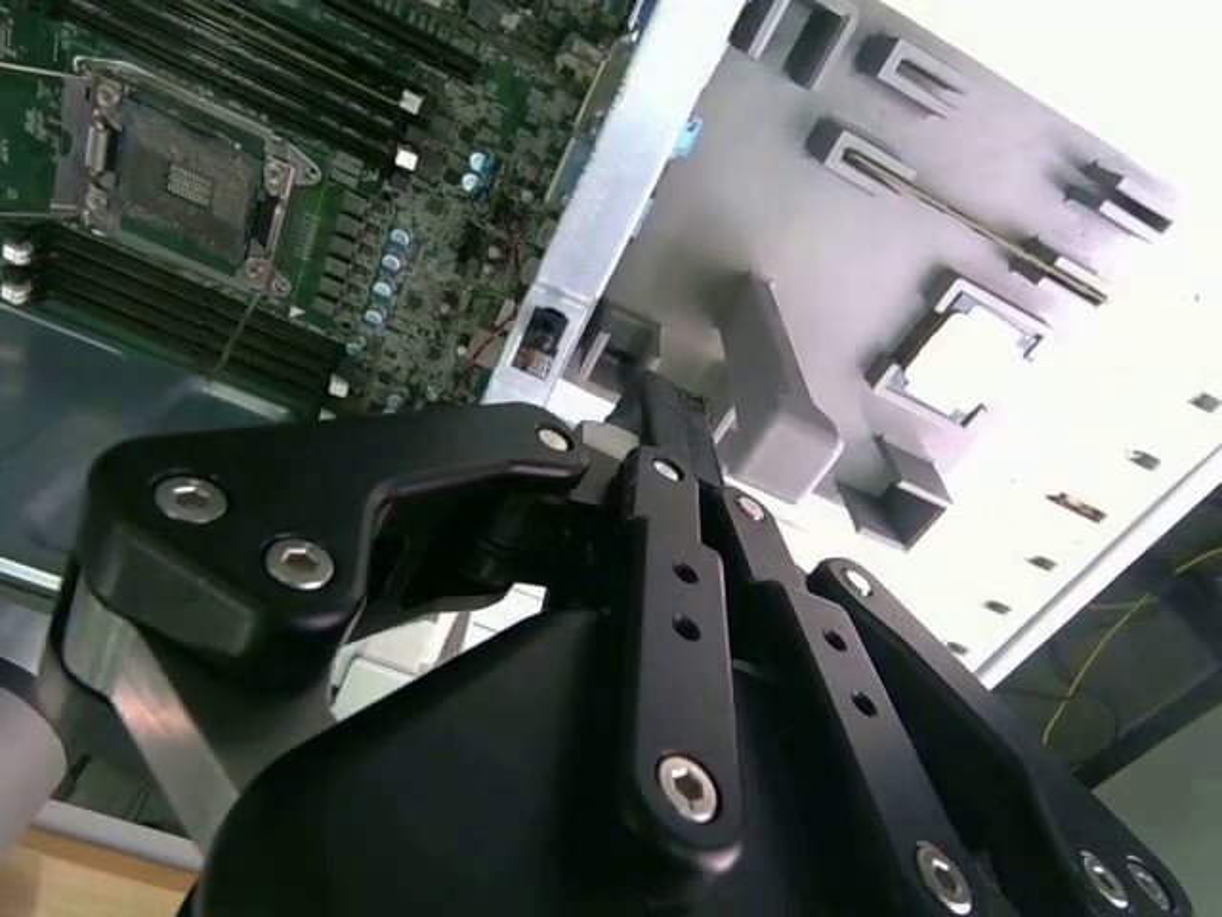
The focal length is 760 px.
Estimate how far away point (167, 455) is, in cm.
7.5
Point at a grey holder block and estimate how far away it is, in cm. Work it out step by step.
Pixel: (898, 516)
Edges: (863, 534), (925, 459)
Size in the image = √((925 - 863)² + (534 - 459)²) = 97 px
True size ≈ 5.1 cm
Distance = focal length × true size / size in the image = 760 × 5.1 / 97 = 40.0 cm
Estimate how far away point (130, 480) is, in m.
0.070
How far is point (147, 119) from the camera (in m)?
0.311
